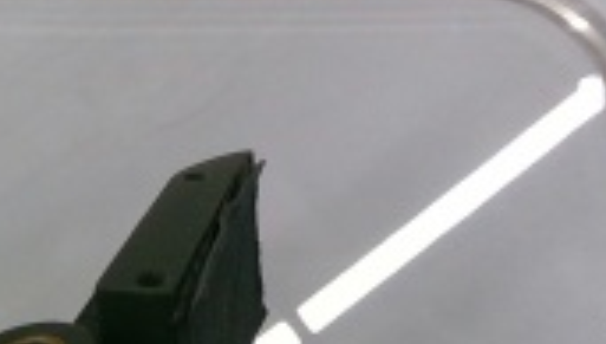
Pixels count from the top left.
what depth is the point at (427, 19) at
1: 0.31 metres
2: 0.08 metres
3: 0.20 metres
4: 0.13 metres
-> 3: 0.20 metres
How far are the point at (132, 182) and the point at (30, 30) from each other?
1: 0.06 metres
2: 0.02 metres
3: 0.01 metres
4: 0.03 metres
-> 1: 0.06 metres
Find the distance between the point at (409, 47) and the camera.
1: 0.12 metres
2: 0.20 metres
-> 2: 0.20 metres
What's the range from the camera to the point at (214, 86)?
1: 0.20 metres
2: 0.31 metres
-> 1: 0.20 metres
Can you tell how far the point at (132, 182) is from the camera?
1: 0.30 metres
2: 0.19 metres
-> 2: 0.19 metres
The point at (8, 196) is how far from the point at (427, 19)?
1: 0.23 metres
2: 0.11 metres
-> 2: 0.11 metres
